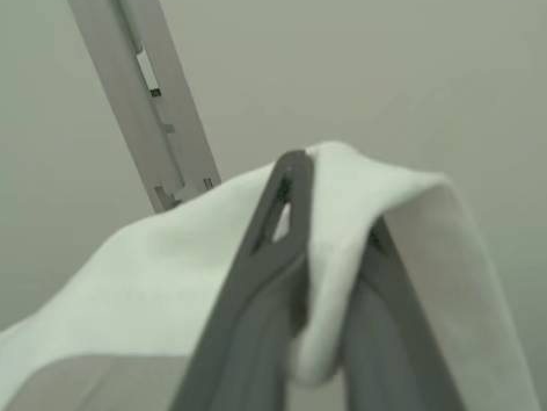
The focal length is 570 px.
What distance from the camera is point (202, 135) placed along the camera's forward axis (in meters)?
0.475

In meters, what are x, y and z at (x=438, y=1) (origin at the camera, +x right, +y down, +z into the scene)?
(0.117, -0.143, 0.386)

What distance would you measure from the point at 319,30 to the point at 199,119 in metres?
0.125

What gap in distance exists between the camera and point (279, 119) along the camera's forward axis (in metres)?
0.451

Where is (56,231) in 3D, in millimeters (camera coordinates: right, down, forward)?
(-203, 23, 552)

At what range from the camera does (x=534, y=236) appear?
473mm

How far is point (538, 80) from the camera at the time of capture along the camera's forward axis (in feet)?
1.322

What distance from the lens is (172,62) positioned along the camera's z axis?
447mm

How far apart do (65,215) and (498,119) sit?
1.270 ft

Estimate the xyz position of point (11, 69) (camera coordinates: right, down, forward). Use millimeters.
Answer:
(-218, -113, 471)

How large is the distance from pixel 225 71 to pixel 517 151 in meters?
0.235

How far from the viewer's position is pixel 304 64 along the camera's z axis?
1.398 ft

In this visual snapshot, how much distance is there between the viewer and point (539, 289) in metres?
0.501

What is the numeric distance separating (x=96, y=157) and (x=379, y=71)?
25.4 cm

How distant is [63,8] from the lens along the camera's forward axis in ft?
1.439

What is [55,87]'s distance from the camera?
47.4 centimetres
